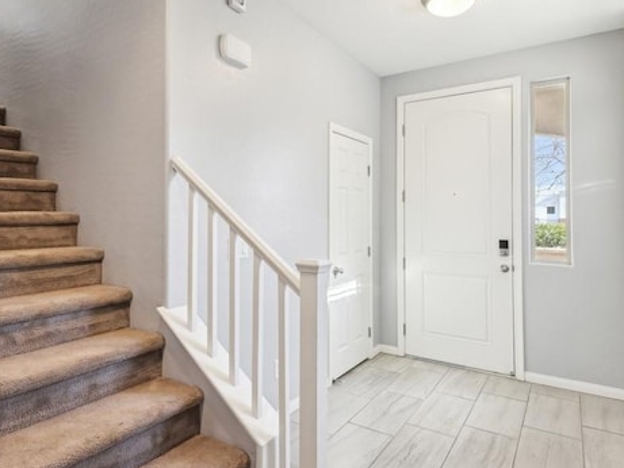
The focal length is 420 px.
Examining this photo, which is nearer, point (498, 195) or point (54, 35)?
point (54, 35)

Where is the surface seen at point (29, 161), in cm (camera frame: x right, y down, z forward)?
(-181, -46, 256)

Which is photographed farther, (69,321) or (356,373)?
(356,373)

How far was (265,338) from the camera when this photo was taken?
2.60 meters

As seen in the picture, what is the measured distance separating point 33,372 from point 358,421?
1.94m

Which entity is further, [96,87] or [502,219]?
[502,219]

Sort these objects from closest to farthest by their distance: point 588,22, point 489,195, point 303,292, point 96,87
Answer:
point 303,292, point 96,87, point 588,22, point 489,195

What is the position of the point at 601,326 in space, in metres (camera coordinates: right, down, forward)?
(2.14, 0.68, 3.24)

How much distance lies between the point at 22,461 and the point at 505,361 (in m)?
3.41

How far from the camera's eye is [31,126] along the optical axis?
261 cm

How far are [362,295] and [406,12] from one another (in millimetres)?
2306

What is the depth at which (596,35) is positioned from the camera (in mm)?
3201

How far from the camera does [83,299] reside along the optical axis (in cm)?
189

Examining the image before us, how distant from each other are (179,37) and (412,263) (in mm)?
2819

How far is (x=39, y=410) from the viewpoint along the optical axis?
1.51 meters

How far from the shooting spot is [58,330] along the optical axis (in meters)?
1.80

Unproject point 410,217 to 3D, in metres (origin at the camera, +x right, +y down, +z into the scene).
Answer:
(0.92, -0.16, 3.96)

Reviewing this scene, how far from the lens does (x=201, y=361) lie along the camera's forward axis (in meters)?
1.85

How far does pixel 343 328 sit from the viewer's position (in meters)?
3.52

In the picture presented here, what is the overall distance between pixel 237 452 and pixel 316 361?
502mm

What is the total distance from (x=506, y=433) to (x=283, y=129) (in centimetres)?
236

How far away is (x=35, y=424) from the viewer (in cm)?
150

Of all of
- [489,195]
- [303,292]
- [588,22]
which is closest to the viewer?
[303,292]
